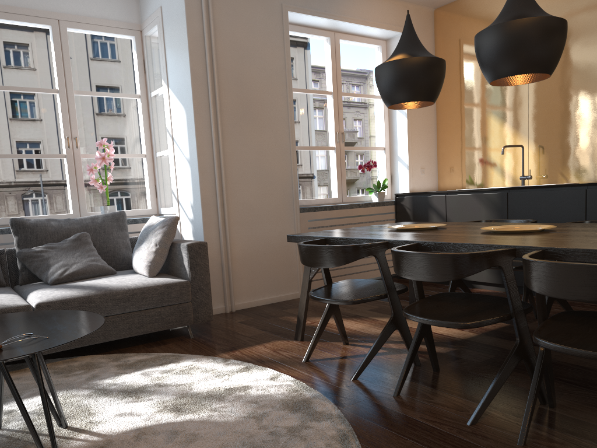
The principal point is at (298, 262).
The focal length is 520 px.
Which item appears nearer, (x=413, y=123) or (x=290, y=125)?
(x=290, y=125)

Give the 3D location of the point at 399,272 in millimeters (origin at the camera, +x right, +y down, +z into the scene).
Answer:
(422, 42, 2164)

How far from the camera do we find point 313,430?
6.60 ft

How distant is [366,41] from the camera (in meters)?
5.25

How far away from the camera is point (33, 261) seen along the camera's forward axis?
11.5ft

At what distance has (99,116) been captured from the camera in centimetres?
5033

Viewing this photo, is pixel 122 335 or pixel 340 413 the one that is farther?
pixel 122 335

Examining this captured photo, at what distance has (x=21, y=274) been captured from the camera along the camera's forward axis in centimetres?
359

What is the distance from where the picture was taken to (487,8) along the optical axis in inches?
195

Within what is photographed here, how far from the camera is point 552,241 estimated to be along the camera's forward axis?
2.05m

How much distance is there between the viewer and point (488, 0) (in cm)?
494

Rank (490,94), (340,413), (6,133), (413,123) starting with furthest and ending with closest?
(6,133)
(413,123)
(490,94)
(340,413)

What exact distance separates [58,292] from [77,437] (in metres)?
1.31

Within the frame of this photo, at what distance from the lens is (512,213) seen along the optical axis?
4242 millimetres

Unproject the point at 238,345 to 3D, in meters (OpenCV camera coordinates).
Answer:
(-0.38, 0.52, 3.29)

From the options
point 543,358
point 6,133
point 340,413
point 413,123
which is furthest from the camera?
point 6,133

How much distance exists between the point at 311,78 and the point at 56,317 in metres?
52.9

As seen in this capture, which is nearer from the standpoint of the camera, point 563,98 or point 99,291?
point 99,291

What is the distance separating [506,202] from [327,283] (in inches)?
82.9

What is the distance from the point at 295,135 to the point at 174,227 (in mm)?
49738

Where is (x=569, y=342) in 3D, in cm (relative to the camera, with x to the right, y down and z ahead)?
(89, 26, 169)

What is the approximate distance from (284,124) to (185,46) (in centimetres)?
101

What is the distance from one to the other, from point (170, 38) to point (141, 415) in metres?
3.16
